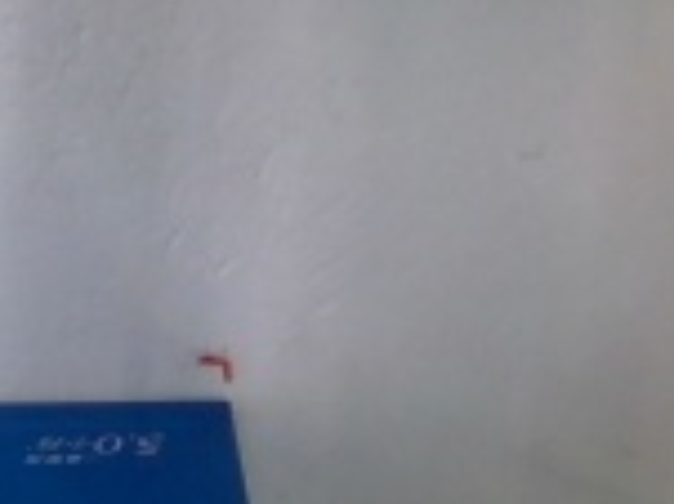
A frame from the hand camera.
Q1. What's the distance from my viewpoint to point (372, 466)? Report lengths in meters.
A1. 0.281 m.

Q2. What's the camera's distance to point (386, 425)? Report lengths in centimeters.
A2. 27.9 cm.

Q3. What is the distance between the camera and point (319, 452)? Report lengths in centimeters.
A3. 27.7 cm.

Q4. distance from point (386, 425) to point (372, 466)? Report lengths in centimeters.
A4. 1.3 cm.

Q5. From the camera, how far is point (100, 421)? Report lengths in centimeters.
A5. 25.0 cm.

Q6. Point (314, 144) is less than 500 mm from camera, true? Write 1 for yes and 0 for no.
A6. 1

